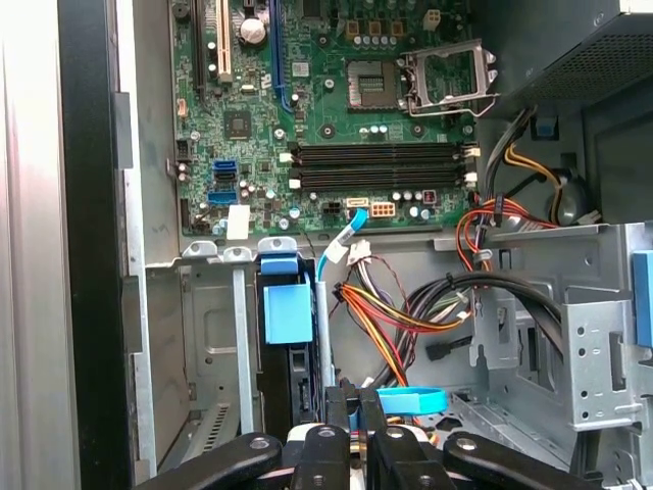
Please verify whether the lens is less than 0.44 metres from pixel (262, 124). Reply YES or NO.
YES
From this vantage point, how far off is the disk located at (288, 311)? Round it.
It's roughly 0.18 metres from the lens.
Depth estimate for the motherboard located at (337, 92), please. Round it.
0.33 metres from the camera.
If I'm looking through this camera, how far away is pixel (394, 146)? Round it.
0.33 metres, roughly.
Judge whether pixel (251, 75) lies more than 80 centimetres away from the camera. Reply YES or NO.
NO
